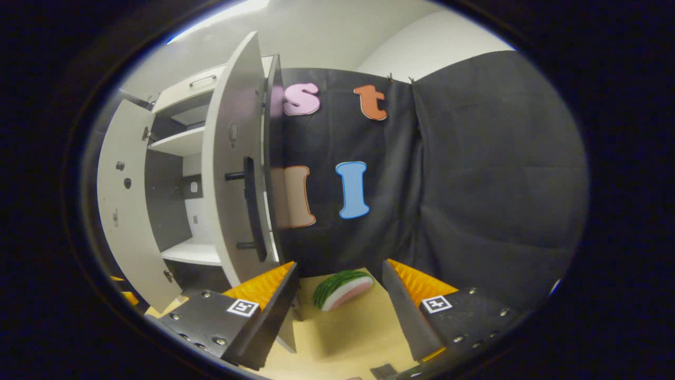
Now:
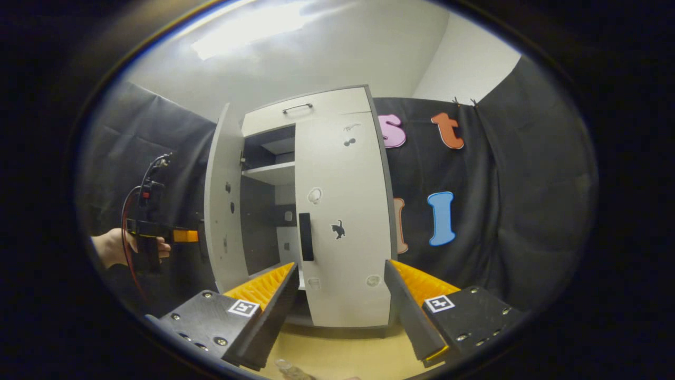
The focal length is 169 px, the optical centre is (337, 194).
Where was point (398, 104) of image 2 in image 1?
[322, 74]
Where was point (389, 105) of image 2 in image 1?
[311, 75]
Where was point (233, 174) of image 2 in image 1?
[141, 149]
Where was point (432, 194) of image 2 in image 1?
[341, 163]
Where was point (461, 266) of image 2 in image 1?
[379, 241]
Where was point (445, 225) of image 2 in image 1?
[357, 197]
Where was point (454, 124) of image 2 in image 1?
[380, 97]
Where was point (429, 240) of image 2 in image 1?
[339, 212]
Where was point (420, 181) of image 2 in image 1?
[328, 149]
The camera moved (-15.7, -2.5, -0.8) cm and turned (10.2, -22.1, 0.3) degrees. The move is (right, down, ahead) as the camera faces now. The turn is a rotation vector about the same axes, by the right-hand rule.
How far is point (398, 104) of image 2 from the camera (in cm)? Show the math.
Match in image 1: (322, 74)
Lens distortion: too large to triangulate
Depth by eye ≈ 85.6 cm
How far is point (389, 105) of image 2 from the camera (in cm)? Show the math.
Match in image 1: (311, 75)
Lens distortion: too large to triangulate
Depth by eye ≈ 86.4 cm
